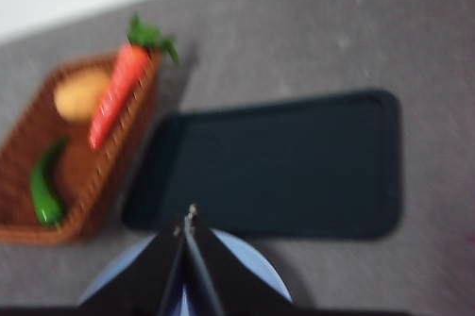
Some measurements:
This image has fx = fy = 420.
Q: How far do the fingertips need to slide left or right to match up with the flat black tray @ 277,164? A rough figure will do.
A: For the flat black tray @ 277,164: 3 inches right.
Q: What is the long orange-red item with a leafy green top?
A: A carrot
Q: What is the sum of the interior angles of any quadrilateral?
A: The interior angles of a quadrilateral add up to 360 degrees.
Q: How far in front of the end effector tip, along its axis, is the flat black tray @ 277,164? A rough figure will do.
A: Something like 10 inches.
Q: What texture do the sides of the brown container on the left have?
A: They have a woven, wicker-like texture.
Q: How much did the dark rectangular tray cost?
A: I can't tell its price from the photo.
